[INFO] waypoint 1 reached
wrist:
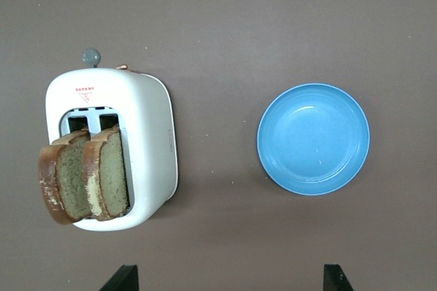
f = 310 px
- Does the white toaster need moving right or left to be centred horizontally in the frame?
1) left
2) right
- 2
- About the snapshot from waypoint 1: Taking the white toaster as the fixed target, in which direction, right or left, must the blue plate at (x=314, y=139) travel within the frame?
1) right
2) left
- 2
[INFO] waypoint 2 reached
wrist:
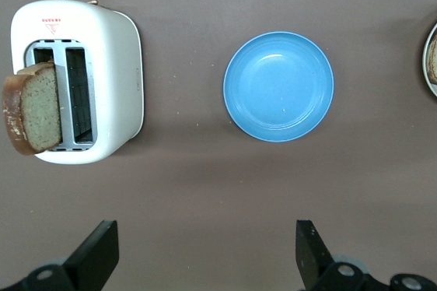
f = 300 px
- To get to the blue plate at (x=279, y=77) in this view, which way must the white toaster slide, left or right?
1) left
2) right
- 2
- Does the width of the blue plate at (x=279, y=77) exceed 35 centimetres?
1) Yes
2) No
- 2
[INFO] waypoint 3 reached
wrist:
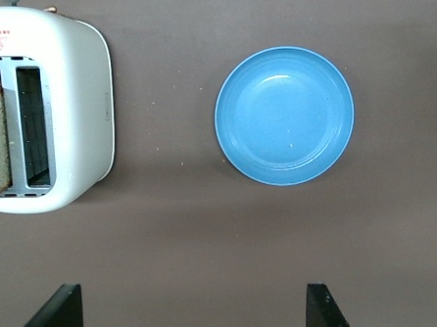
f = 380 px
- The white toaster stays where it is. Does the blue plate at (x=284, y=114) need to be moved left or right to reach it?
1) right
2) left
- 2
